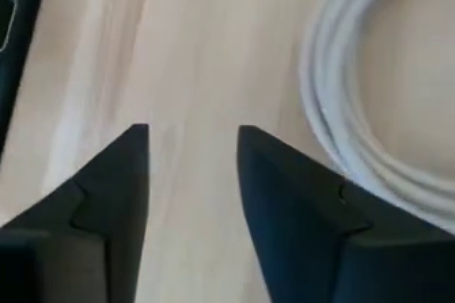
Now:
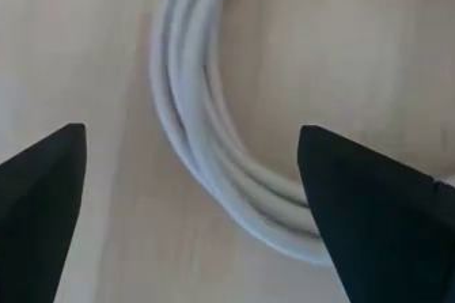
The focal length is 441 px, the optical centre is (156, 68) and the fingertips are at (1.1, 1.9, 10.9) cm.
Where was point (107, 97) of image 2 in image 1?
[264, 103]
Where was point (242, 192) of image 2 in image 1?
[385, 183]
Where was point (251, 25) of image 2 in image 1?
[387, 45]
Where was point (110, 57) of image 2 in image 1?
[266, 72]
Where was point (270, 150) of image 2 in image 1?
[407, 150]
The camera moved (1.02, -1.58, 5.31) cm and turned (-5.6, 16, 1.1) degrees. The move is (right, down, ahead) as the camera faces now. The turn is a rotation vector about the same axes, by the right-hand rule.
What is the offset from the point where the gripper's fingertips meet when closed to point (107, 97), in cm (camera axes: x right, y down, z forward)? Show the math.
Same point in image 1: (264, 103)
Lens distortion: small
Without the rotation = (264, 103) rotated by (5.6, -16, -1.1) degrees = (139, 58)
Disparity in y = 58 − 97 = -39 px
Pixels from centre = 58 − 68 = -10 px
Depth = (focal length × move down − pixels from centre × move ahead) / disparity = (441 × (-1.58) − (-10) × 5.31) / (-39) = (-696.78 − (-53.1)) / (-39) = -643.68 / (-39) = 16.5 cm
Right of the camera = (x − centre x) × depth / focal length = (107 − 156) × 16.5 / 441 = -1.8 cm
Down from the camera = (y − centre y) × depth / focal length = (97 − 68) × 16.5 / 441 = 1.1 cm
From the fingertips = (right, down, depth) − fingertips = (-1.8, 1.1, 16.5) − (1.1, 1.9, 10.9) = (-2.9, -0.8, 5.6) cm
Between the fingers? no
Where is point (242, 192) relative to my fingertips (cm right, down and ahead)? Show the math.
Same point in image 1: (385, 183)
Lens distortion: small
Without the rotation = (385, 183) rotated by (5.6, -16, -1.1) degrees = (244, 126)
Disparity in y = 126 − 192 = -66 px
Pixels from centre = 126 − 68 = 58 px
Depth = (focal length × move down − pixels from centre × move ahead) / disparity = (441 × (-1.58) − 58 × 5.31) / (-66) = (-696.78 − 307.98) / (-66) = -1004.76 / (-66) = 15.2 cm
Right of the camera = (x − centre x) × depth / focal length = (242 − 156) × 15.2 / 441 = 3.0 cm
Down from the camera = (y − centre y) × depth / focal length = (192 − 68) × 15.2 / 441 = 4.3 cm
From the fingertips = (right, down, depth) − fingertips = (3.0, 4.3, 15.2) − (1.1, 1.9, 10.9) = (1.9, 2.4, 4.3) cm
Between the fingers? no
